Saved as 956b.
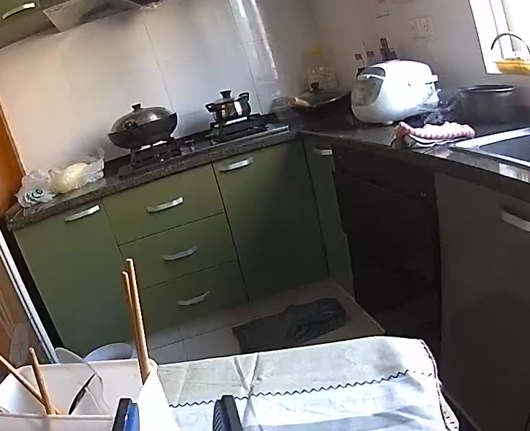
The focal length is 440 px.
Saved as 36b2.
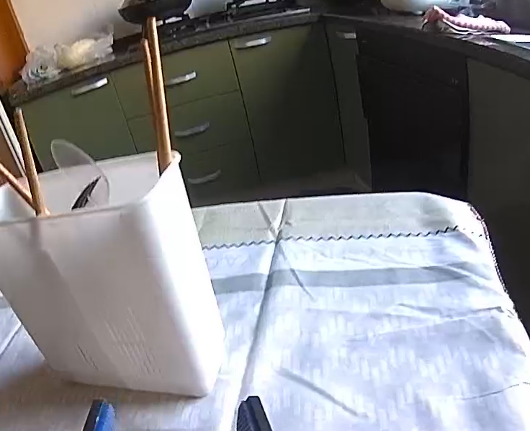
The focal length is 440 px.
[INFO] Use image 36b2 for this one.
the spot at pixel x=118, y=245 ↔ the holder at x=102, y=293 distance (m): 0.04
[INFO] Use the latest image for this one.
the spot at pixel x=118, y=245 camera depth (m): 0.22
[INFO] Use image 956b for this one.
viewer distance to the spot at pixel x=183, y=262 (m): 1.86
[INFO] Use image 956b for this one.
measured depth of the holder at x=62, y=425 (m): 0.25
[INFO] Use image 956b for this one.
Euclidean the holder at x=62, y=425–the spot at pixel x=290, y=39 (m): 2.38
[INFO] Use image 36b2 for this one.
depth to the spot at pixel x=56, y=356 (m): 0.29
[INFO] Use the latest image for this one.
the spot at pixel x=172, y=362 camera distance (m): 0.27
